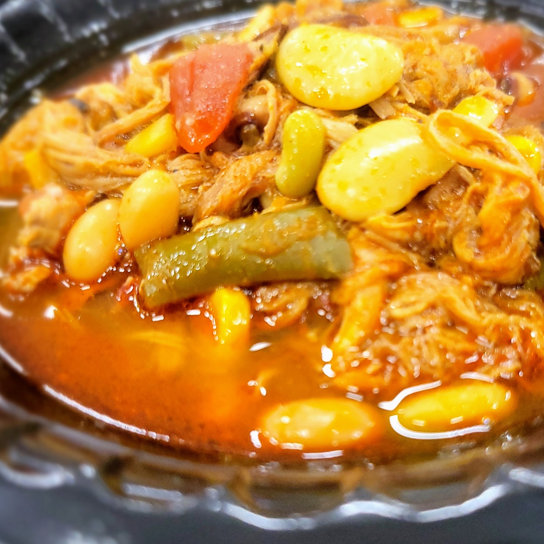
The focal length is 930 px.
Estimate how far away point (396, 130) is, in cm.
16.3
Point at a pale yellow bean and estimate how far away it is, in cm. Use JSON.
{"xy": [380, 169], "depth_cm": 16.0}
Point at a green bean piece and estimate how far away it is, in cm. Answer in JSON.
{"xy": [244, 255], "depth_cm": 16.4}
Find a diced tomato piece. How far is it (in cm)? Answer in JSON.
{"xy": [207, 91], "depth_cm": 17.6}
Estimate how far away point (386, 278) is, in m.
0.165
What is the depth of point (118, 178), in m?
0.181
